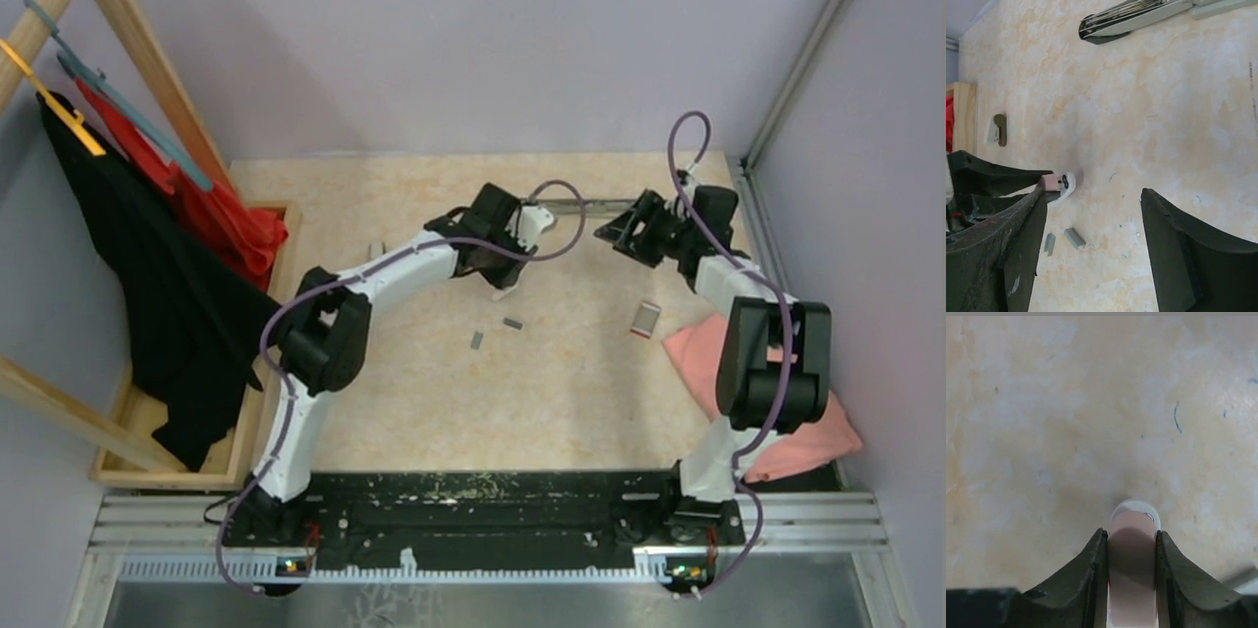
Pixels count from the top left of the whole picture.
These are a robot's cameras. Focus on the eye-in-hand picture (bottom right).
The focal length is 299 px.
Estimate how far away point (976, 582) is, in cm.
20.1
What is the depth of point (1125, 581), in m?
0.132
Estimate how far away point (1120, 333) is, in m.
0.166
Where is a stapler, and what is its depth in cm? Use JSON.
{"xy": [1131, 568], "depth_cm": 13.1}
